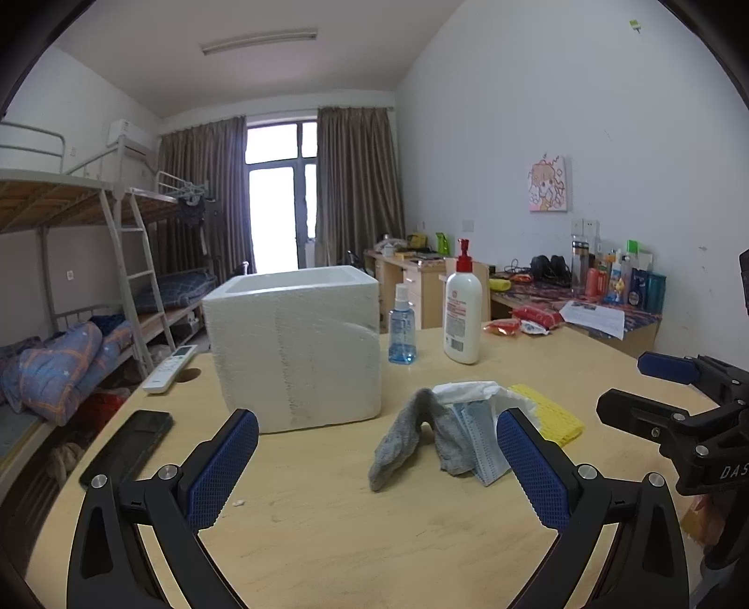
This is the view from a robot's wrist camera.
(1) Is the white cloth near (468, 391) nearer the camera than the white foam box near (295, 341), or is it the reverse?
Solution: The white cloth
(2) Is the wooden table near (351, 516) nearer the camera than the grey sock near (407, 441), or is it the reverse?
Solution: The wooden table
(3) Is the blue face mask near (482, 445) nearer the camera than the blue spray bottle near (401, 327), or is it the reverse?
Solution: The blue face mask
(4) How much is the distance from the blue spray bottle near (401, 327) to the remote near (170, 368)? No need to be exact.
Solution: 41 centimetres
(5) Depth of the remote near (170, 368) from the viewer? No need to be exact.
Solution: 40 centimetres
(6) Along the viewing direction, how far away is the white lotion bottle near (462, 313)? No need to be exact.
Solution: 43 centimetres
